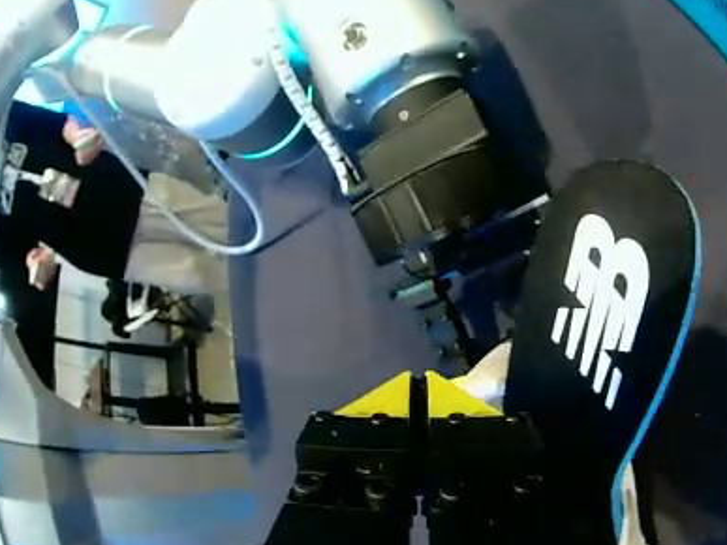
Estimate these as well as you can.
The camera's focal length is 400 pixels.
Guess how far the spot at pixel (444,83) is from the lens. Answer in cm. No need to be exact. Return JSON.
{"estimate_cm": 19}

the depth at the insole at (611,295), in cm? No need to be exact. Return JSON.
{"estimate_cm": 10}

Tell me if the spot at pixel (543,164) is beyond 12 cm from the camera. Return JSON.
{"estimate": true}

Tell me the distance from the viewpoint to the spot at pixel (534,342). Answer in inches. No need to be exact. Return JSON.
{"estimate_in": 5}

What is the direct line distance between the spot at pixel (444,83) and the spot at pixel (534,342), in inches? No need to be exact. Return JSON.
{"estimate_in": 5}

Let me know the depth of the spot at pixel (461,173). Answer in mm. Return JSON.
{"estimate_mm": 141}

